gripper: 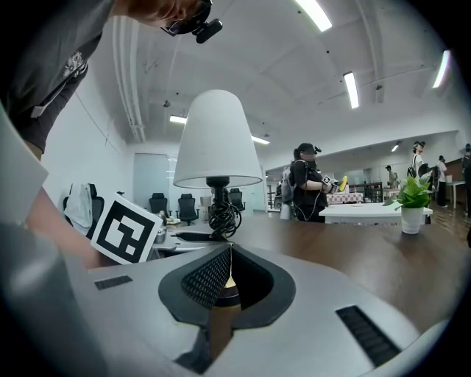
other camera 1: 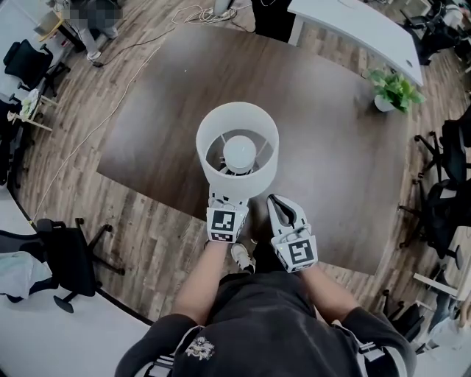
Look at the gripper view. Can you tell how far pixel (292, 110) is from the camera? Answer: About 3.01 metres
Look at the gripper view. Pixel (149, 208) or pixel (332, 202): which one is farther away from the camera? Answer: Pixel (149, 208)
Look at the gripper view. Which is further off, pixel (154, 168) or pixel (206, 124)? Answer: Pixel (154, 168)
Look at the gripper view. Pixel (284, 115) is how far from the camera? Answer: About 3.33 metres
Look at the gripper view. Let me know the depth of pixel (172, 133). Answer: About 3.18 metres
